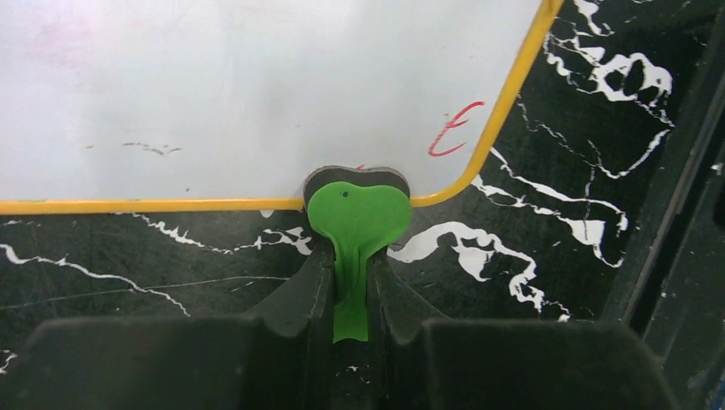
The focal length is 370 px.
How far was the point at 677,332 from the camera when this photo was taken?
0.663 feet

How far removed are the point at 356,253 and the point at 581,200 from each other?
12.4 centimetres

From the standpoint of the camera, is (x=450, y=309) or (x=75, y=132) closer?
(x=75, y=132)

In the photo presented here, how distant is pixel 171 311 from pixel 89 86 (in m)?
0.093

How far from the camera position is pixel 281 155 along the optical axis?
153 millimetres

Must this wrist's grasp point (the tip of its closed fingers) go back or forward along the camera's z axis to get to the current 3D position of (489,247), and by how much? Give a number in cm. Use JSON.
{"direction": "forward", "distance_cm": 2.5}

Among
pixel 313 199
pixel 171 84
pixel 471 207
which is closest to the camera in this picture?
pixel 313 199

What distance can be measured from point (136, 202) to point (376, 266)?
10.1 centimetres

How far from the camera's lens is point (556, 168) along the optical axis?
0.175m

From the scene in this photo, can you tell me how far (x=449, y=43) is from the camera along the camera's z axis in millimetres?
150

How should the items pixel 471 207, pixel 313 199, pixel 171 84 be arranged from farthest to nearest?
1. pixel 471 207
2. pixel 171 84
3. pixel 313 199

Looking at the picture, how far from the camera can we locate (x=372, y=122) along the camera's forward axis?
0.505 ft

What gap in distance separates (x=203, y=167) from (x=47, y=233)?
65 millimetres

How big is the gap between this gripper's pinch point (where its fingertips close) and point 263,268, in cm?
3.9

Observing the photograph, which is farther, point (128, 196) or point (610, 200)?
point (610, 200)

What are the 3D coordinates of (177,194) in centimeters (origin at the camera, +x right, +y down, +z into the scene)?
(-7.2, -0.6, 14.9)

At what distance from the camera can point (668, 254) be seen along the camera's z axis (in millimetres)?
197

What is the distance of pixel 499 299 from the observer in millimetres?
178

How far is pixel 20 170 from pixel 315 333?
14.1 cm

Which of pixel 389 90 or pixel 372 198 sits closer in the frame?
pixel 372 198

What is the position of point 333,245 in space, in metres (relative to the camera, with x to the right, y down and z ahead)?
(-0.008, 0.013, 0.133)

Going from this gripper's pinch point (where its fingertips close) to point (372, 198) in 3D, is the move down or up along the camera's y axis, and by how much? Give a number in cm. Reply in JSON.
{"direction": "up", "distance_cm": 2.1}

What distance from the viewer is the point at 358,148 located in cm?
15.6

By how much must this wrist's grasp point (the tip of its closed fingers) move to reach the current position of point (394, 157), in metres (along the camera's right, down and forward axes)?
(0.019, -0.039, 0.009)

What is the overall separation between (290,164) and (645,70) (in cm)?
17.7

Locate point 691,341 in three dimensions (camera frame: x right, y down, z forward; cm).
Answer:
(18.7, 7.4, 20.4)

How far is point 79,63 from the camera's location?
135mm
